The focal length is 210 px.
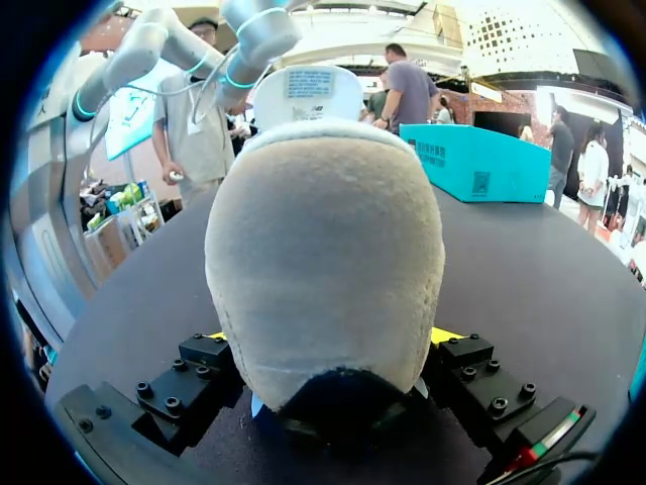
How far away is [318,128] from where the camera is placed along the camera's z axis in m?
0.049

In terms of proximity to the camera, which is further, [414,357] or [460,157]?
[460,157]

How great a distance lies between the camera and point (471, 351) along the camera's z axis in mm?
61

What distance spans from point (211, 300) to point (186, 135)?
100.8 centimetres

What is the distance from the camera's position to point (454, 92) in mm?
4229

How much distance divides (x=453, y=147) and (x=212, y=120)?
1.060m

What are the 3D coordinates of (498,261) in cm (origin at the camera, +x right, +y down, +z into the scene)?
(17.5, 1.4, 18.2)

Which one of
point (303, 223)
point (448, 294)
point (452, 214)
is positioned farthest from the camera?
point (452, 214)

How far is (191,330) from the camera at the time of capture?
0.136 meters

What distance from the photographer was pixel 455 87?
439.0cm

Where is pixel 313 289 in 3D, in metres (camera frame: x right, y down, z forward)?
(-0.006, 0.010, 0.050)

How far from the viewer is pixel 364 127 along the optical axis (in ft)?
0.168

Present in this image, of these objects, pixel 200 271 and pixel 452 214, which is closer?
pixel 200 271

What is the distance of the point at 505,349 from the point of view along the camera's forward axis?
0.328 feet

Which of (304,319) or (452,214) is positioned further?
(452,214)

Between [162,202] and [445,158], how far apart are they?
116.98 inches

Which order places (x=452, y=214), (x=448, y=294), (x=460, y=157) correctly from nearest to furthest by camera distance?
1. (x=448, y=294)
2. (x=452, y=214)
3. (x=460, y=157)

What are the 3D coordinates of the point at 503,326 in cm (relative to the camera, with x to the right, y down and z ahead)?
(12.5, 5.9, 11.6)

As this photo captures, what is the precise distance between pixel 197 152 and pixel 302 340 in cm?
111.3

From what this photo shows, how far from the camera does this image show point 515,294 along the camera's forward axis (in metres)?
0.138

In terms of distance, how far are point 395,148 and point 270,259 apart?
0.044 metres

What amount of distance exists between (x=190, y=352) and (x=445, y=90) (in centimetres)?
723.7

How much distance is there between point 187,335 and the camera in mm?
132
